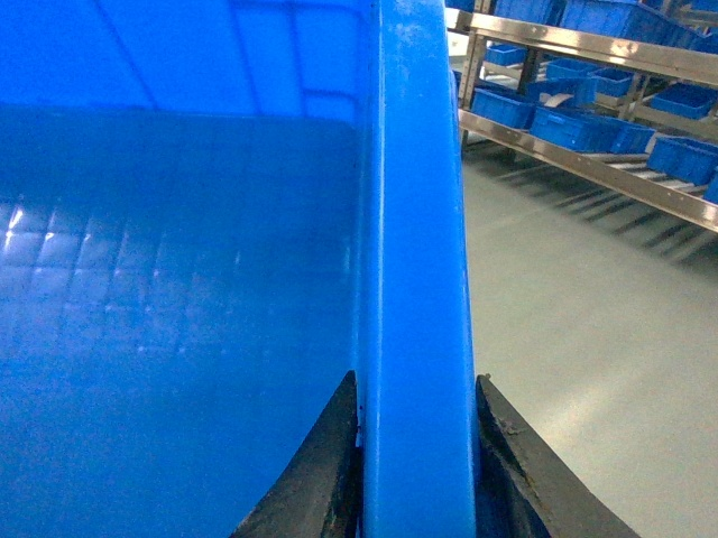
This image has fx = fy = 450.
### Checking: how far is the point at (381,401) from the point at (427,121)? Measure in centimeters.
5.4 cm

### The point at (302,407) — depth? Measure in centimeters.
21.7 cm

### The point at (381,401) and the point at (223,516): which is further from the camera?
the point at (223,516)

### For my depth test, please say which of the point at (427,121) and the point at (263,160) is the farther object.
the point at (263,160)

